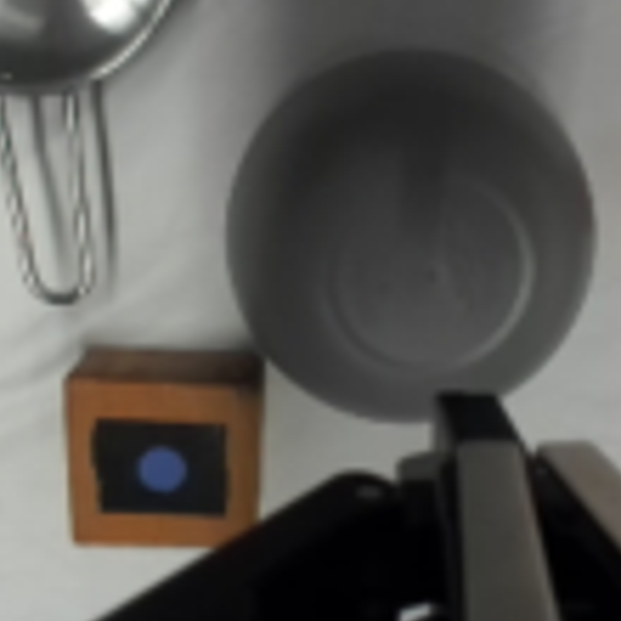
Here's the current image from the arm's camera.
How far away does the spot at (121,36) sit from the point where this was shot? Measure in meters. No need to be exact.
0.28 meters
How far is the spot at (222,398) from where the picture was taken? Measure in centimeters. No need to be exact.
32 centimeters
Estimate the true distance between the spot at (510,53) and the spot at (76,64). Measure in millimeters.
192 millimeters
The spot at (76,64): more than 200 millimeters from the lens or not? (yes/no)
yes
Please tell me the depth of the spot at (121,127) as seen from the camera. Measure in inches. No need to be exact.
13 inches
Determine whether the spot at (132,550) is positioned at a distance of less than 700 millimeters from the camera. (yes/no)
yes
